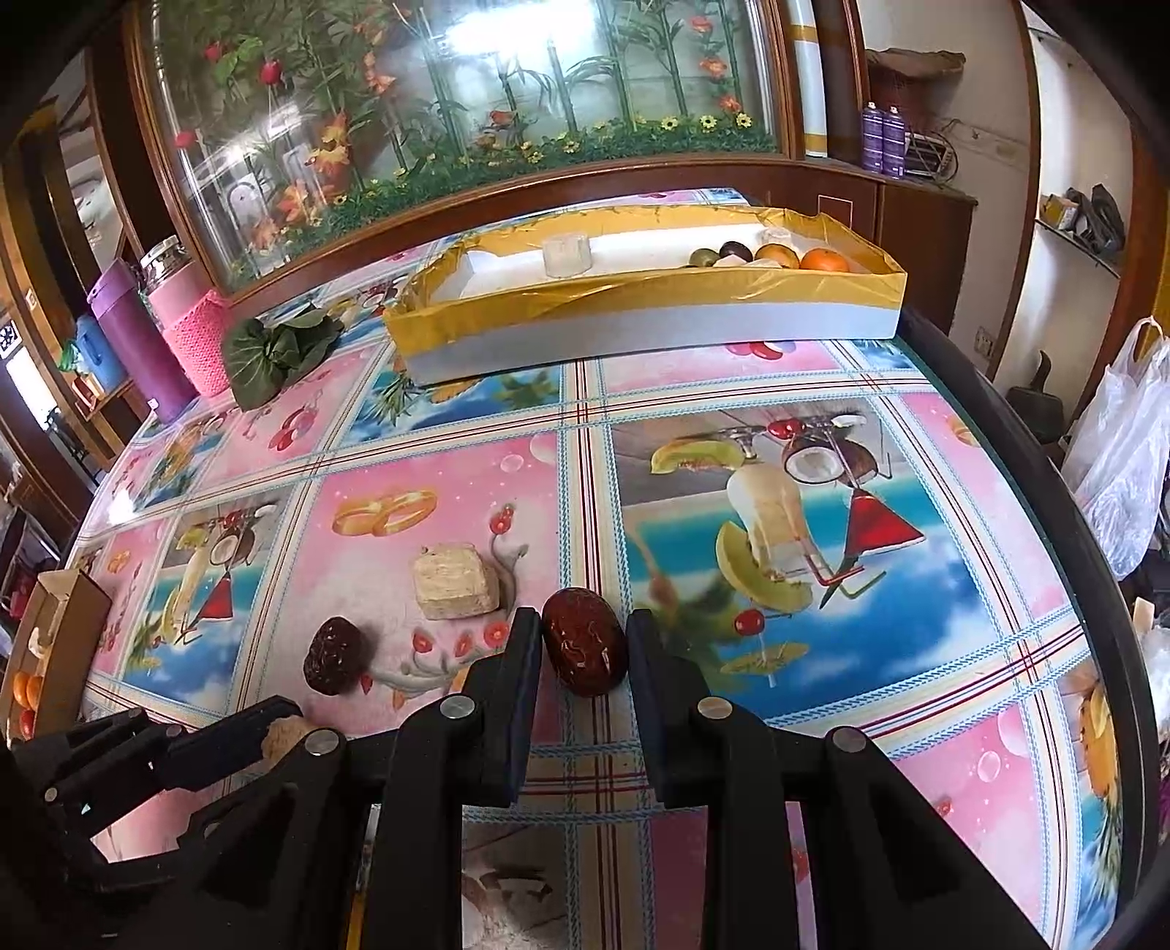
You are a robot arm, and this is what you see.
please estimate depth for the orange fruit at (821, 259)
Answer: 23cm
